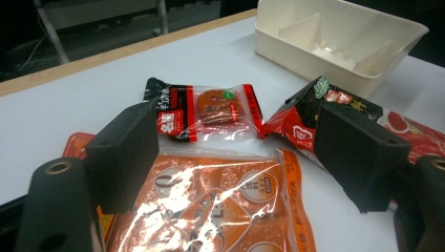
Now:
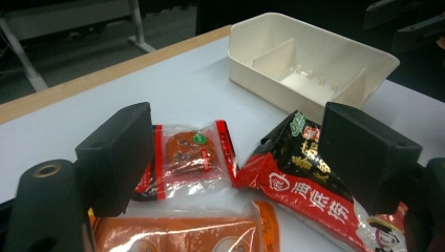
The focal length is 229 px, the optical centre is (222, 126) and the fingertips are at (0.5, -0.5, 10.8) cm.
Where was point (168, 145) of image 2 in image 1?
[199, 99]
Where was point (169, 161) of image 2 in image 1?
[200, 111]
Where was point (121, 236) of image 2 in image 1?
[159, 166]
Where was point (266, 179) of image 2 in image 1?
[290, 128]
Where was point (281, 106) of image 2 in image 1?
[305, 75]
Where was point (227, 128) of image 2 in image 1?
[253, 91]
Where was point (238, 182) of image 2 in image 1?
[264, 130]
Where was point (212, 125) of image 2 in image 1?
[239, 87]
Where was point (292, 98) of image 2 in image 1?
[316, 65]
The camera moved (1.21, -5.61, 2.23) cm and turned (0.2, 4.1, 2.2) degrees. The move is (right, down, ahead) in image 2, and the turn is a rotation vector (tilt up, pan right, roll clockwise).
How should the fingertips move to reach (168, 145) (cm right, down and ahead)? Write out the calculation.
In image 1: (199, 99)
Lens distortion: small
Without the rotation = (199, 99) rotated by (-0.2, -4.1, -2.2) degrees = (181, 101)
Shift in y = 101 - 145 = -44 px
Pixels from centre = 101 - 126 = -25 px
Depth = (focal length × move down - pixels from centre × move ahead) / shift = (229 × (-5.61) - (-25) × 2.23) / (-44) = (-1284.69 - (-55.75)) / (-44) = -1228.94 / (-44) = 27.9 cm
Right of the camera = (x - centre x) × depth / focal length = (168 - 222) × 27.9 / 229 = -6.6 cm
Down from the camera = (y - centre y) × depth / focal length = (145 - 126) × 27.9 / 229 = 2.3 cm
Offset = (right, down, depth) - fingertips = (-6.6, 2.3, 27.9) - (0.5, -0.5, 10.8) = (-7.1, 2.8, 17.1) cm
Between the fingers? no
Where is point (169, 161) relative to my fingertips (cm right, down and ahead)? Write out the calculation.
In image 1: (200, 111)
Lens distortion: small
Without the rotation = (200, 111) rotated by (-0.2, -4.1, -2.2) degrees = (183, 113)
Shift in y = 113 - 161 = -48 px
Pixels from centre = 113 - 126 = -13 px
Depth = (focal length × move down - pixels from centre × move ahead) / shift = (229 × (-5.61) - (-13) × 2.23) / (-48) = (-1284.69 - (-28.99)) / (-48) = -1255.7 / (-48) = 26.2 cm
Right of the camera = (x - centre x) × depth / focal length = (169 - 222) × 26.2 / 229 = -6.1 cm
Down from the camera = (y - centre y) × depth / focal length = (161 - 126) × 26.2 / 229 = 4.0 cm
Offset = (right, down, depth) - fingertips = (-6.1, 4.0, 26.2) - (0.5, -0.5, 10.8) = (-6.6, 4.5, 15.4) cm
Between the fingers? no
